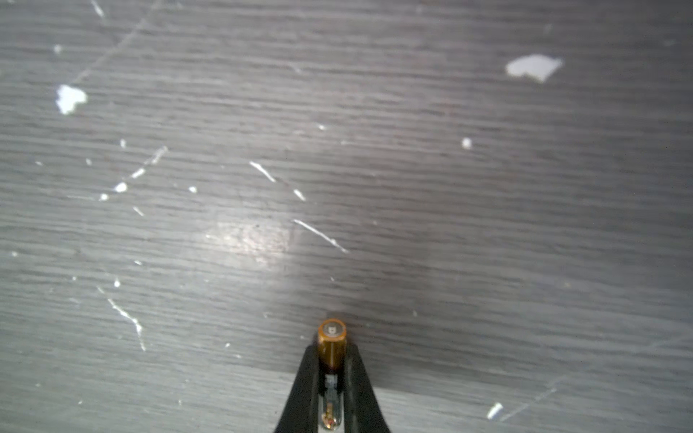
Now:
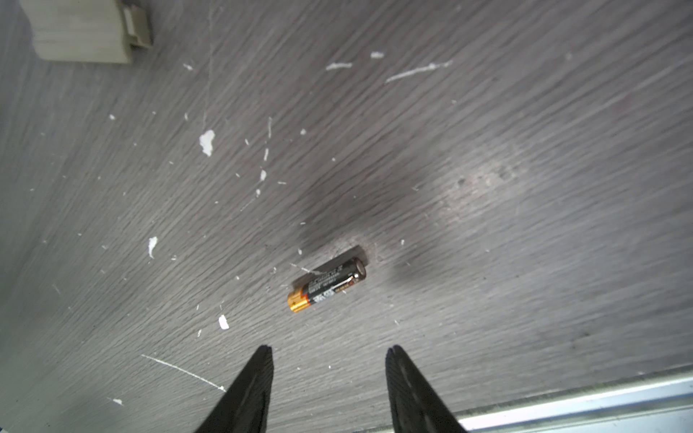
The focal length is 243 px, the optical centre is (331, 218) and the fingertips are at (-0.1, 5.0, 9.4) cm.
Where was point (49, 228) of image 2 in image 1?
out of view
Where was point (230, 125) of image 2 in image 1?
[113, 110]
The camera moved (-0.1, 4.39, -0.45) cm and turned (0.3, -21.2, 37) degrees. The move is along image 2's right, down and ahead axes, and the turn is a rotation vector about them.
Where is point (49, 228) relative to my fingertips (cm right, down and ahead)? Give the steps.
Same point in image 1: out of view, so can't triangulate
Depth by eye: about 15.5 cm
Right of the camera: about -18.1 cm
Down from the camera: about 0.5 cm
From the fingertips = (right, down, depth) - fingertips = (-18.1, 0.5, 15.5) - (-0.1, 5.0, 9.4) = (-18.0, -4.5, 6.1) cm
Between the fingers? no
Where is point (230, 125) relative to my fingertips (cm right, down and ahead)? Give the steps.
Same point in image 1: (113, 110)
Lens distortion: small
With the camera's turn undone = (113, 110) rotated by (-0.3, 21.2, -37) degrees = (221, 230)
Parallax in y = 230 - 125 = 105 px
Pixels from centre = 230 - 218 = 12 px
Depth = (focal length * move down - pixels from centre * move ahead) / parallax = (243 * 4.39 - 12 * (-0.45)) / 105 = (1066.77 - (-5.4)) / 105 = 1072.17 / 105 = 10.2 cm
Right of the camera: about -4.3 cm
Down from the camera: about -3.7 cm
From the fingertips = (right, down, depth) - fingertips = (-4.3, -3.7, 10.2) - (-0.1, 5.0, 9.4) = (-4.2, -8.7, 0.8) cm
Between the fingers? no
